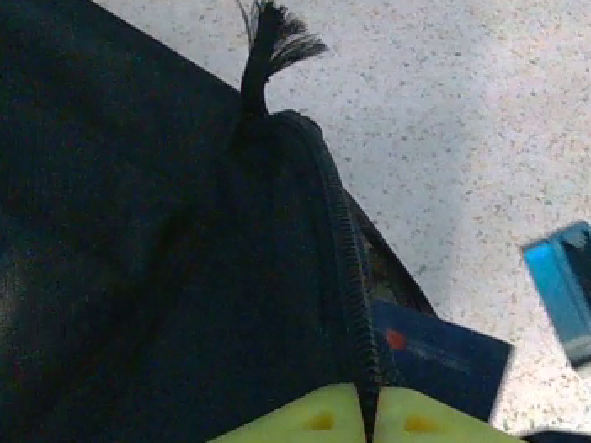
[request] Do you think the spot at pixel (x=473, y=172) or the spot at pixel (x=216, y=282) is closer to the camera?
[reply] spot at pixel (x=216, y=282)
[request] How far is the spot at pixel (x=583, y=320) beyond the spot at pixel (x=346, y=388) as seen from the camera in centimetres? No need to be exact. Digits only.
[reply] 9
[request] Where along the depth axis is the spot at pixel (x=354, y=88), counting from the camera in centimetres? No need to be exact. Digits only.
[reply] 41
[request] For this image, determine the depth of the spot at pixel (x=499, y=273). I need it in centimetres. No need to be exact. Digits only.
[reply] 38
[request] Can you tell how far the spot at pixel (x=310, y=83) is from the camera in centimetres? No need to be exact. Digits only.
[reply] 41
[request] How far is the spot at pixel (x=583, y=320) from the spot at pixel (x=216, y=282) in centimetres? No need to be exact. Digits only.
[reply] 16
